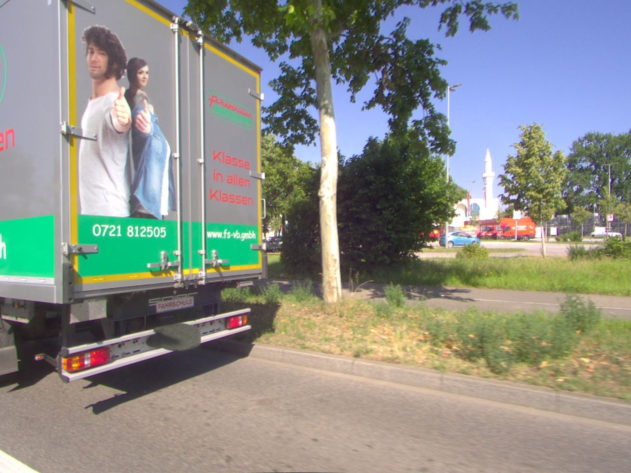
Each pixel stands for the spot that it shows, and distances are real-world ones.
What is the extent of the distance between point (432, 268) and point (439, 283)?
2.16 meters

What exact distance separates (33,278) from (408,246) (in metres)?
12.4

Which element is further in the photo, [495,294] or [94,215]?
[495,294]

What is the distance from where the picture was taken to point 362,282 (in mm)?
13081

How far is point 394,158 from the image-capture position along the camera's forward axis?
13.3 metres

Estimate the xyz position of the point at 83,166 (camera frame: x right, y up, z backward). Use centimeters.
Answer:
(-172, 50, -279)

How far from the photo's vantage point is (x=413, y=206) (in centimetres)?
1340

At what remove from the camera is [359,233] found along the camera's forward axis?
1317cm

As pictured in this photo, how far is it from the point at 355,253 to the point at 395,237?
147 centimetres

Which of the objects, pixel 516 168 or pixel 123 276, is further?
pixel 516 168

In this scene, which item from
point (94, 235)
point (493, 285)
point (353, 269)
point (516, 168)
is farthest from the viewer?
point (516, 168)

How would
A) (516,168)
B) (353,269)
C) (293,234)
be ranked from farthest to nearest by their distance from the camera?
(516,168) > (293,234) > (353,269)

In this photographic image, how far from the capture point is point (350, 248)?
14072mm

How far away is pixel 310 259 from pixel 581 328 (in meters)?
9.98

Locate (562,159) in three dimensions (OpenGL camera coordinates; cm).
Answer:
(1079, 322, -1761)

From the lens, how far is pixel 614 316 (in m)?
6.67

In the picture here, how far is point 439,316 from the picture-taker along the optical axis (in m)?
7.26

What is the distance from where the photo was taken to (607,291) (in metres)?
9.96

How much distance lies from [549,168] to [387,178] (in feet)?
35.5

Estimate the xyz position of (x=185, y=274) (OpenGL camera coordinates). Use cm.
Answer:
(-126, -35, -368)

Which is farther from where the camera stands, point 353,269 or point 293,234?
point 293,234

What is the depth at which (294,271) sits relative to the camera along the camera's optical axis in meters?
15.4

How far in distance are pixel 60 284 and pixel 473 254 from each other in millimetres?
17747
